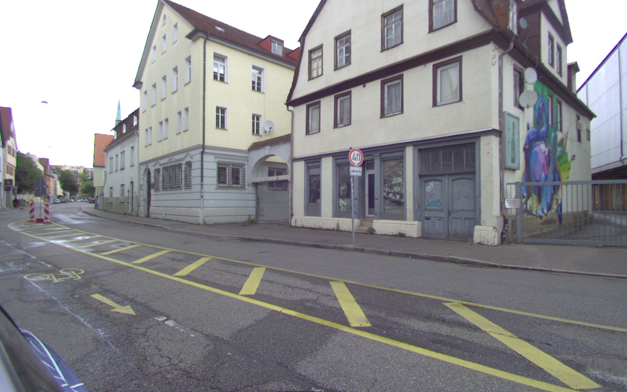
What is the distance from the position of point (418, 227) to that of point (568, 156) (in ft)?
34.8

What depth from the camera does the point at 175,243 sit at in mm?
12037

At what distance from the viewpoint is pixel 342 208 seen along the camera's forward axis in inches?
605

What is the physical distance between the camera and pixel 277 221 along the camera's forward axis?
22.2 m

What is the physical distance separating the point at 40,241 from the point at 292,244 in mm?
9308

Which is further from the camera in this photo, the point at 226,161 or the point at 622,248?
the point at 226,161

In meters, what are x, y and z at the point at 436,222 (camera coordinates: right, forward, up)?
(4.74, 12.04, -0.99)

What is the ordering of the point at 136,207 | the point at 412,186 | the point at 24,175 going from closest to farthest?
the point at 412,186 < the point at 136,207 < the point at 24,175

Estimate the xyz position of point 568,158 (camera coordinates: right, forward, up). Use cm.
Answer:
(1323, 1662, 178)

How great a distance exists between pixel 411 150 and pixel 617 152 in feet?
109

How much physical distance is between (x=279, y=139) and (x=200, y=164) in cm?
483

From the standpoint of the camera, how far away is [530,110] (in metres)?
13.0

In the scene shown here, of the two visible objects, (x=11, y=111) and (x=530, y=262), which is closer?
(x=530, y=262)

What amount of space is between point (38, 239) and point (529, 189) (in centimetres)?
1781

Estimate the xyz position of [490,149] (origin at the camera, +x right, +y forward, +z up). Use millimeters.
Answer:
(5882, 10517, 1417)

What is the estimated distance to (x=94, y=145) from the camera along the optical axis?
2226 inches

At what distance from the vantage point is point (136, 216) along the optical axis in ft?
91.4

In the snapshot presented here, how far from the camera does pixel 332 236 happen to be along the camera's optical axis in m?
13.1

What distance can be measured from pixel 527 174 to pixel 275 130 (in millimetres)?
14956

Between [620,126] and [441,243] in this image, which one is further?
[620,126]

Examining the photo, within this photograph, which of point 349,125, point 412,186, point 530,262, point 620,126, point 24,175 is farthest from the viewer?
point 24,175

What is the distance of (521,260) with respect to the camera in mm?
8255

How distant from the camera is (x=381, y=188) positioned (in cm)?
1367
